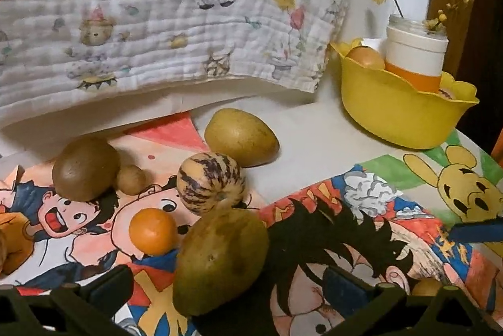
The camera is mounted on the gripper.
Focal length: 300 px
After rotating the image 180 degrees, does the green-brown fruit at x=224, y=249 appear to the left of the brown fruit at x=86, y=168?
yes
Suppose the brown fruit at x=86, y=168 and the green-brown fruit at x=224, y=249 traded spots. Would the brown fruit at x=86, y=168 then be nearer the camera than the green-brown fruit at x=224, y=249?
yes
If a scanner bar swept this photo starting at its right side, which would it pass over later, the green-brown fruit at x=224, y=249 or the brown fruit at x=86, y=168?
the brown fruit
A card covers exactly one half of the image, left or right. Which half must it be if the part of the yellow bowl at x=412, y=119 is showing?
left
